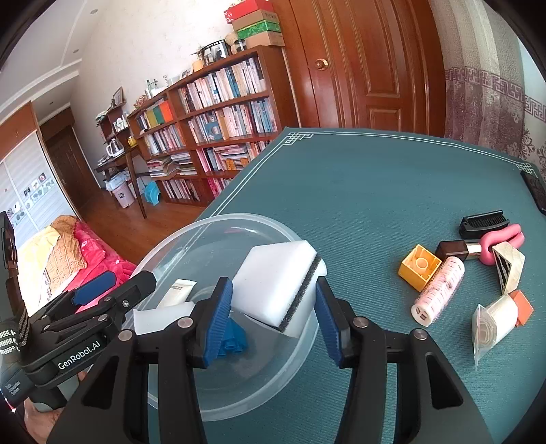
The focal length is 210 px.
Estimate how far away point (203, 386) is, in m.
0.139
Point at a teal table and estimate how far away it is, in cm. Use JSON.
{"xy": [375, 178], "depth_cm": 29.5}
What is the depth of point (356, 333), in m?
0.070
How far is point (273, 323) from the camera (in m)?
0.093
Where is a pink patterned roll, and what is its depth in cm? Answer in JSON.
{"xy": [439, 292], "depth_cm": 12.4}
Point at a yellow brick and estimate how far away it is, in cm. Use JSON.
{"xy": [420, 267], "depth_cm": 15.3}
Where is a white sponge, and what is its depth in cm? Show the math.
Pixel: (278, 278)
Opposite edges: (259, 322), (297, 240)
Size in the image = √((297 - 259)² + (322 - 240)²) = 90 px
Physical size ≈ 4.8 cm
Depth = focal length × physical size / size in the image = 210 × 4.8 / 90 = 11.2 cm
